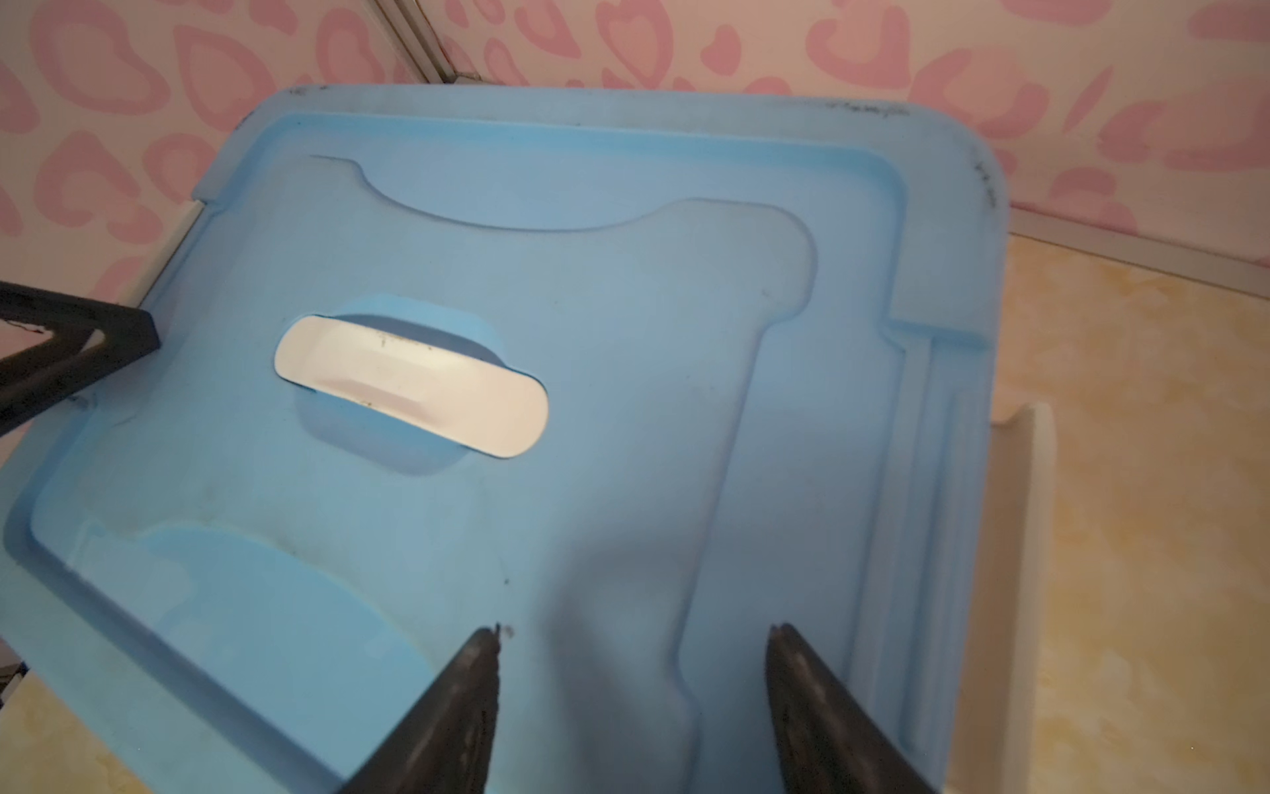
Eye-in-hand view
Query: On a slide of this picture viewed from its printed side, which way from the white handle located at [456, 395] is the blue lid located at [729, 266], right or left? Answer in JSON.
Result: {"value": "right"}
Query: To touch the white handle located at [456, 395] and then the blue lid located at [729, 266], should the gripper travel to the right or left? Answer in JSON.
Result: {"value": "right"}
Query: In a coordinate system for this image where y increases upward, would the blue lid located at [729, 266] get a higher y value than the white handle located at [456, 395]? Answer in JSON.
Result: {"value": "yes"}
